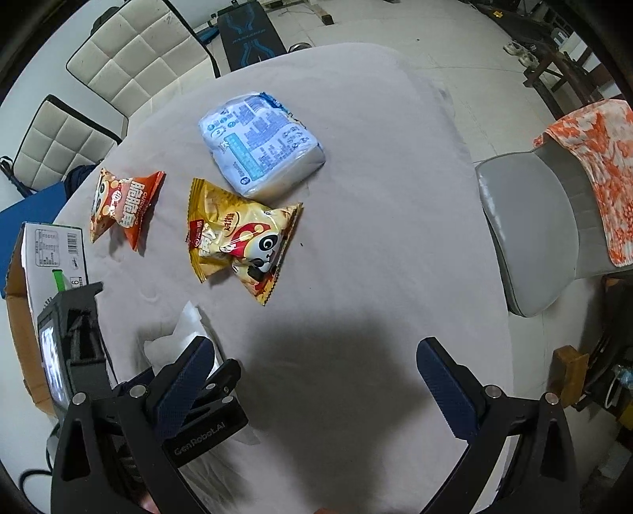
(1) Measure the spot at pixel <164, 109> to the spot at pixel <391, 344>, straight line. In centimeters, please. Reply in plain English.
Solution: As the crow flies, the spot at pixel <164, 109> to the spot at pixel <391, 344> is 35.5 centimeters.
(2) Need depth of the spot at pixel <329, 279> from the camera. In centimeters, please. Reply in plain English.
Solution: From the lens, the spot at pixel <329, 279> is about 18.5 centimeters away.
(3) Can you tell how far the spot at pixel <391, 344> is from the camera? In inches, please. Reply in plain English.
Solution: Looking through the camera, the spot at pixel <391, 344> is about 7.0 inches away.
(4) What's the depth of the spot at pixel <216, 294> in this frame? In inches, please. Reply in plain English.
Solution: The estimated depth of the spot at pixel <216, 294> from the camera is 7.8 inches.
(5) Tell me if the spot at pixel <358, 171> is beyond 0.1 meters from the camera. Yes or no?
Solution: Yes.
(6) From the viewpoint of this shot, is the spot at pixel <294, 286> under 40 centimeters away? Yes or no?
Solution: Yes.
